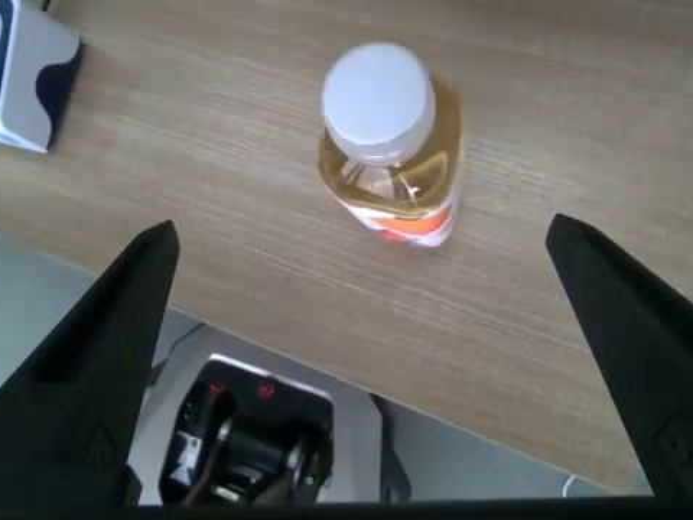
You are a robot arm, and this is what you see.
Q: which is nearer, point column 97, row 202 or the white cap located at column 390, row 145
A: white cap located at column 390, row 145
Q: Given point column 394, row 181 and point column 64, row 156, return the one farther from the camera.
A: point column 64, row 156
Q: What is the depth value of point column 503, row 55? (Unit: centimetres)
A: 33.2
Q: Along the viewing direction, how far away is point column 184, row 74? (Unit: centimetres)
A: 37.8
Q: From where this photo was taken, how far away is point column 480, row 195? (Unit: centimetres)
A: 33.3
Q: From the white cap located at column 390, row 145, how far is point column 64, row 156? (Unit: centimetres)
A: 34.1
